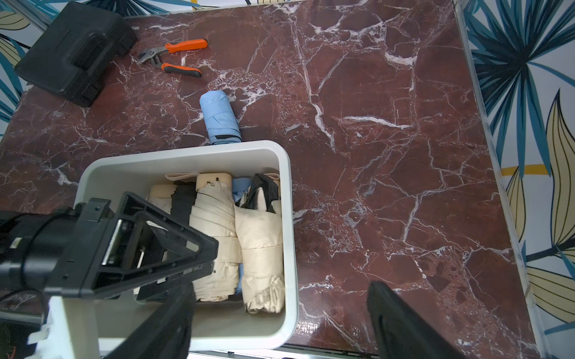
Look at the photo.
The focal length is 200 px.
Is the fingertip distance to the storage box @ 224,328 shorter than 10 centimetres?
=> No
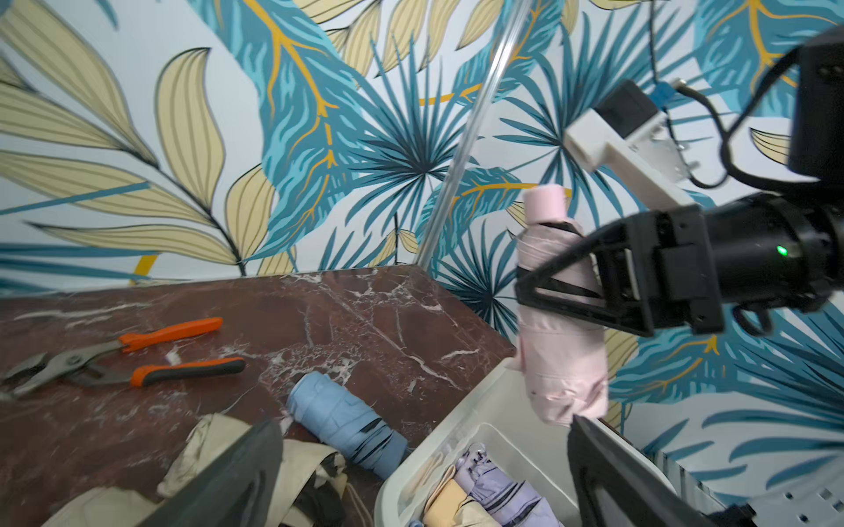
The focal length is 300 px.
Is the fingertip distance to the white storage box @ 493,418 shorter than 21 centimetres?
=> No
